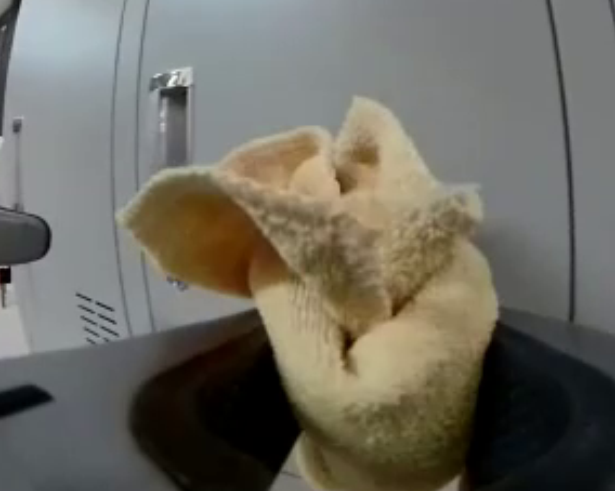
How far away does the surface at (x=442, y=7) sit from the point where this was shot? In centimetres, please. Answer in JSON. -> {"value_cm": 11.2}
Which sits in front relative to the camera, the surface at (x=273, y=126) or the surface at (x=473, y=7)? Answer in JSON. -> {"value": "surface at (x=473, y=7)"}
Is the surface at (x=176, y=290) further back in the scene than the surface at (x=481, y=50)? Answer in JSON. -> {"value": true}
